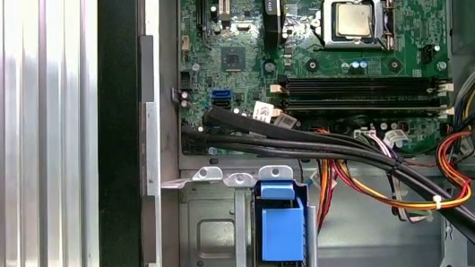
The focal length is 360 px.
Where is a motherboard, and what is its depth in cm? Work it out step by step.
Position in the image: (305, 36)
Edges: (179, 47), (447, 47)
Apparent span = 447 − 179 = 268 px
Physical span ≈ 24.3 cm
Depth = focal length × physical span / apparent span = 360 × 24.3 / 268 = 32.6 cm
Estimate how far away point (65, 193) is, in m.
0.332
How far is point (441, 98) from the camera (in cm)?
31.0
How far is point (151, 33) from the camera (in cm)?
16.8
